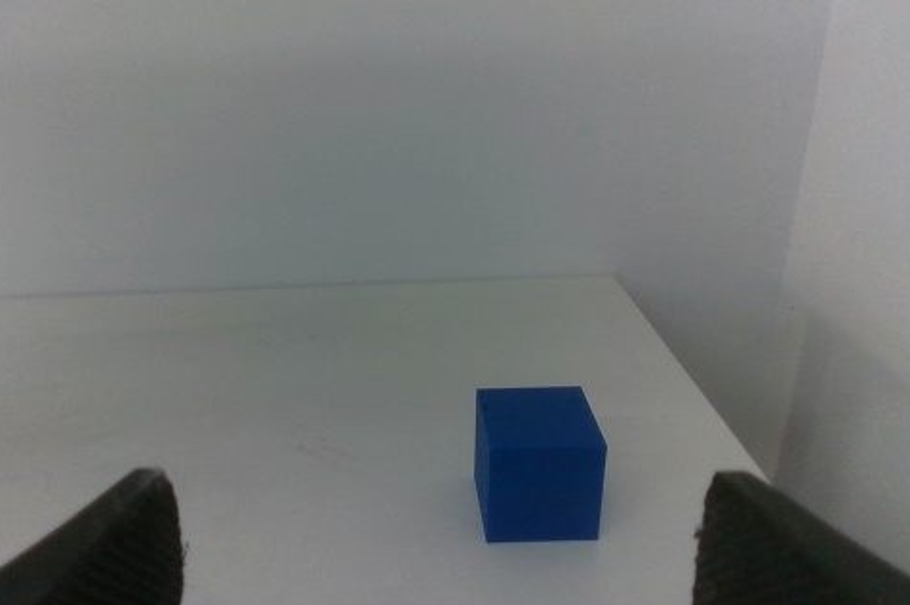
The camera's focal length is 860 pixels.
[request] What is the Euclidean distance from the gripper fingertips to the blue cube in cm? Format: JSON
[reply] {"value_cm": 25.5}
